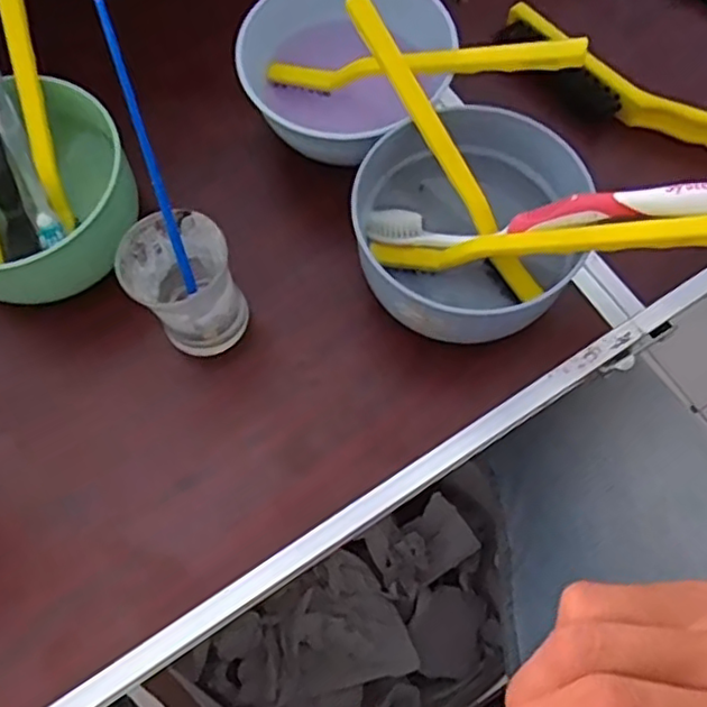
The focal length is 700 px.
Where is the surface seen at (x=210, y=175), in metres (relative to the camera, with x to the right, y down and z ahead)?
(-0.082, -0.102, 0.400)

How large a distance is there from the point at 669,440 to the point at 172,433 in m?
0.286

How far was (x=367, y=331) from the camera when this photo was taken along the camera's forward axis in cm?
36.1

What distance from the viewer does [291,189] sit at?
0.394 meters

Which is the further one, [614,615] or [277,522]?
[277,522]

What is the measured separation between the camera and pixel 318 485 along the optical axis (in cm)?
33.1

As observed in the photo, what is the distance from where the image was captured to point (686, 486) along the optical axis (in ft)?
1.308

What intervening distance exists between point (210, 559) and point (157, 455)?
0.059 metres

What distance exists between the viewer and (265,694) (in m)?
0.706

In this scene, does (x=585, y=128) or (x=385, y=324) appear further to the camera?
(x=585, y=128)

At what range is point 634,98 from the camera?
39.0cm

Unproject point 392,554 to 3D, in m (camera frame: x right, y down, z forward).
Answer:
(0.043, 0.221, 0.768)

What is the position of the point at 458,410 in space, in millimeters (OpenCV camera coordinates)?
(53, 28, 351)

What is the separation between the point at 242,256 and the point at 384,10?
155mm

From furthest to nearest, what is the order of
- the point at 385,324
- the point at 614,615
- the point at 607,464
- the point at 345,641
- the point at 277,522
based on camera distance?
the point at 345,641, the point at 607,464, the point at 385,324, the point at 277,522, the point at 614,615

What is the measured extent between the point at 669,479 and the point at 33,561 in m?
0.340

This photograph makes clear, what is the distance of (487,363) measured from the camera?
1.165 feet

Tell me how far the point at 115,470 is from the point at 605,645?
0.781 ft

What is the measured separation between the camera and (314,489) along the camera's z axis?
0.331m

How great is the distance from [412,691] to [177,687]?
26.8 cm

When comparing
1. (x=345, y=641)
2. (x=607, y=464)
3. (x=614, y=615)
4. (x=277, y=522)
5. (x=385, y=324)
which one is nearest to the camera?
(x=614, y=615)

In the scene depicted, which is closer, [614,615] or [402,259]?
[614,615]

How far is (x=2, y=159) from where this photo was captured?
1.152 feet
